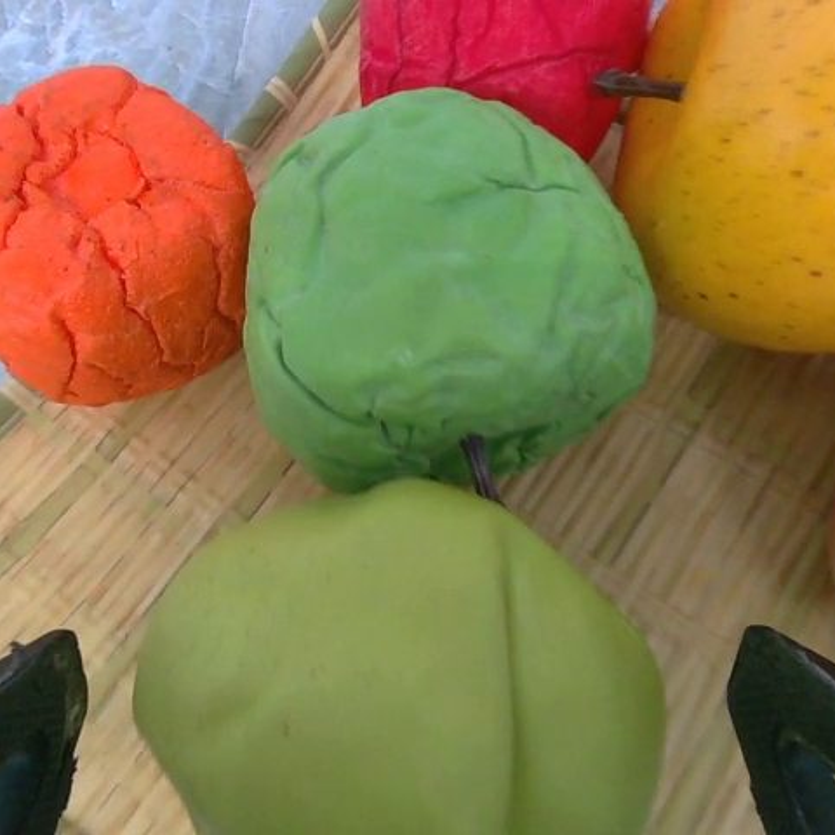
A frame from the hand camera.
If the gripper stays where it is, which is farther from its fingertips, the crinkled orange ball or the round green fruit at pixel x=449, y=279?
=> crinkled orange ball
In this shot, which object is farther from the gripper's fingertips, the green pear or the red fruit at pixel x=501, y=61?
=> red fruit
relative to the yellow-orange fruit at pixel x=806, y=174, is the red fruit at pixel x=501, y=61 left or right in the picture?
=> left
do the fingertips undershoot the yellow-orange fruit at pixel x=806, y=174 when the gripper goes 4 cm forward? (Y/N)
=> N.
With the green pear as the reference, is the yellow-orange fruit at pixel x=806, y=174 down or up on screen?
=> up
